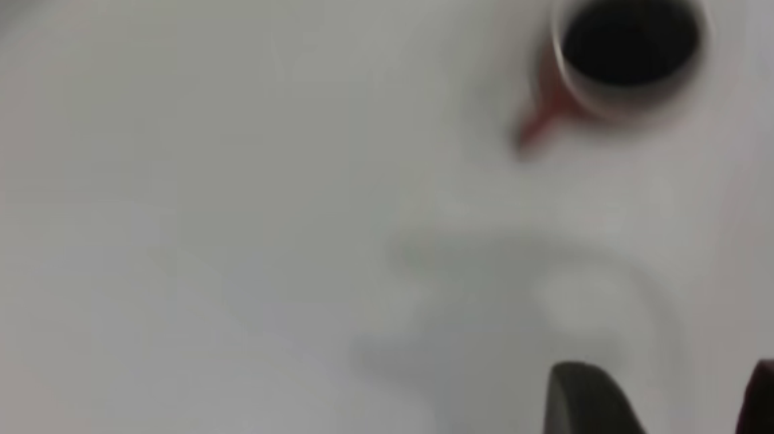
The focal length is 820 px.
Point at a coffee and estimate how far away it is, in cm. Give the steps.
Position in the image: (633, 36)
Edges: (564, 34), (700, 34)
Size in pixels = 700 - 564 = 136 px
True size: about 7.0 cm
Distance from the camera = focal length * true size / size in pixels = 820 * 7.0 / 136 = 42.2 cm
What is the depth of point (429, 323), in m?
0.542
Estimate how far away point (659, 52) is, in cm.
45.0
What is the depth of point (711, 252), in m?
0.506
